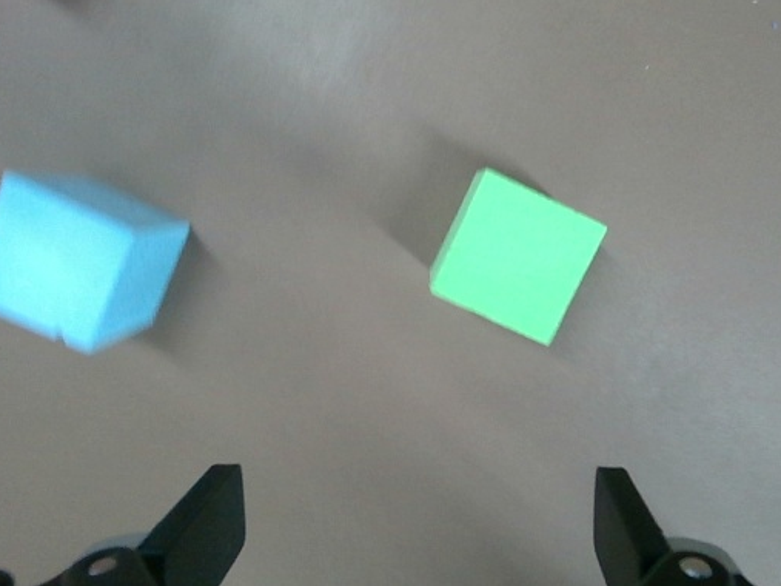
[request] How far should the jaws open to grab the green cube at 518,255? Roughly is fine. Don't use digits.
[reply] sixty-three millimetres
[request] What is the distance between the camera and the green cube at 518,255? Roughly is fine. Don't use digits.
[reply] two hundred sixty-five millimetres
[request] Along the viewing direction, how far away is the light-blue cube at 74,261? Roughly is fine. Don't use digits.
[reply] two hundred sixty-five millimetres
